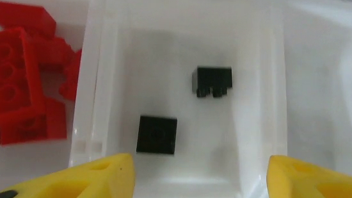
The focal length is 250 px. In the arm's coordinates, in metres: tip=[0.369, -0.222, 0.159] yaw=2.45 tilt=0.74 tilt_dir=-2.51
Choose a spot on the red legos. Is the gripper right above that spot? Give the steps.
Red legos: pixel (21, 84)
Spot straight below the gripper: (170, 152)
Error right in the picture ≈ -0.107 m
Error up in the picture ≈ 0.046 m
Picture right, in the arm's axes = (cos(yaw), sin(yaw)) = (cos(2.45), sin(2.45)) = (-0.770, 0.638)
Picture up, in the arm's axes = (-sin(yaw), cos(yaw)) = (-0.638, -0.770)
Move = error right · picture right + error up · picture up = -0.107 · (-0.770, 0.638) + 0.046 · (-0.638, -0.770) = (0.053, -0.104) m
New position = tip + move = (0.369, -0.222) + (0.053, -0.104) = (0.422, -0.326) m
Distance to move = √(0.053² + (-0.104)²) = 0.117 m
Lined up (within 0.02 m)? 0.117 ≥ 0.02, so no
